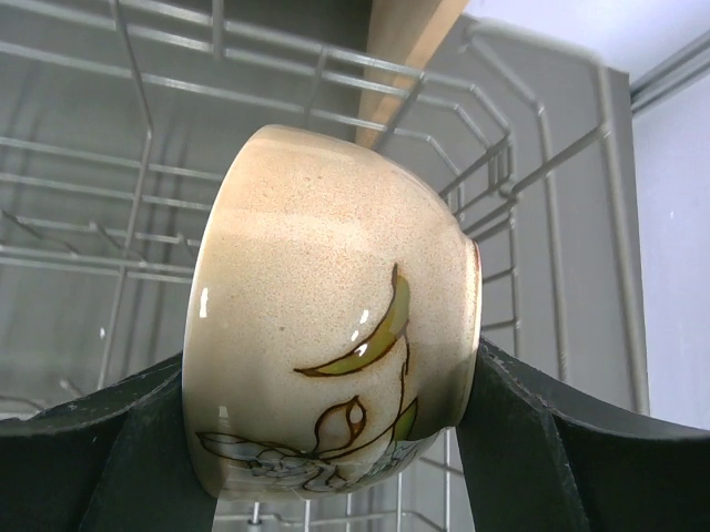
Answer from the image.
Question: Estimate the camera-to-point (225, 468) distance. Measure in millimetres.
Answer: 98 millimetres

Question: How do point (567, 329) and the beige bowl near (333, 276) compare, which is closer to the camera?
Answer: The beige bowl near (333, 276)

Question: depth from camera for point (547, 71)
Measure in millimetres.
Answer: 507 millimetres

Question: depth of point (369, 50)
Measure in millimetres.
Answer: 423 millimetres

